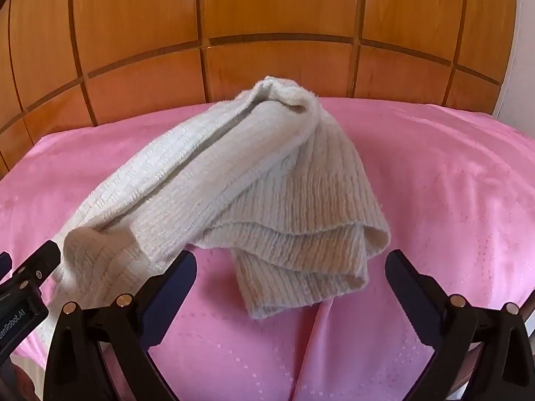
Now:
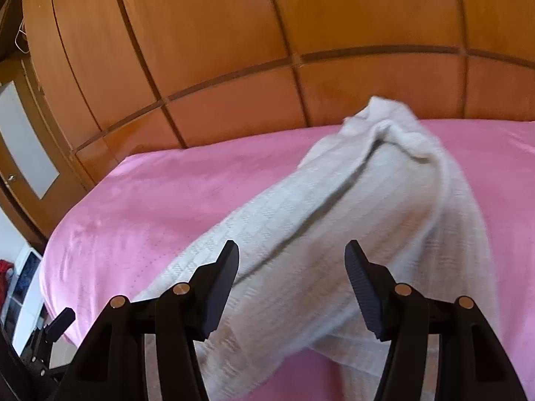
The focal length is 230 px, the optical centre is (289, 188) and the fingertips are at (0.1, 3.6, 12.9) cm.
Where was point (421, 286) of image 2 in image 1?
[294, 185]
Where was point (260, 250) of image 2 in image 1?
[159, 172]
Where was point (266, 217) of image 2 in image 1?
[165, 149]
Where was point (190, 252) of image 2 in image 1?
[99, 190]
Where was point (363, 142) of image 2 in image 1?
[249, 94]
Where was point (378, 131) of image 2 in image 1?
[262, 87]
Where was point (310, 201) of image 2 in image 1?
[201, 133]
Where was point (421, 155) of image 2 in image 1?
[295, 102]
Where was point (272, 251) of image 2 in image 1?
[169, 173]
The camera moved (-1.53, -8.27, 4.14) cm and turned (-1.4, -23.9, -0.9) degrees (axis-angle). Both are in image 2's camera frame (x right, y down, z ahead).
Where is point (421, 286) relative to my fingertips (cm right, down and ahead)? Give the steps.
Match in image 1: (294, 185)
Lens distortion: too large to triangulate
Estimated depth ≈ 15.9 cm
Right of the camera ≈ 11.1 cm
Down from the camera ≈ 8.3 cm
From the fingertips = (right, down, depth) - fingertips = (11.1, 8.3, 15.9) - (0.1, 3.6, 12.9) = (11.0, 4.7, 3.0) cm
If I closed now, would that point be between the fingertips? no
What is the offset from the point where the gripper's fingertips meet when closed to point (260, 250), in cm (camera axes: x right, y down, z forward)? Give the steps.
Match in image 1: (159, 172)
Lens distortion: large, but it mostly cancels out here
Corrected for the turn = (159, 172) rotated by (1.4, 23.9, 0.9) degrees = (267, 168)
Disparity in y = 168 - 250 = -82 px
Pixels from centre = 168 - 188 = -20 px
Depth = (focal length · move down - pixels from centre · move ahead) / disparity = (230 · (-8.27) - (-20) · 4.14) / (-82) = (-1902.1 - (-82.8)) / (-82) = -1819.3 / (-82) = 22.2 cm
Right of the camera ≈ -2.9 cm
Down from the camera ≈ 6.1 cm
From the fingertips = (right, down, depth) - fingertips = (-2.9, 6.1, 22.2) - (0.1, 3.6, 12.9) = (-3.0, 2.5, 9.3) cm
If I closed now, would that point be between the fingertips? no
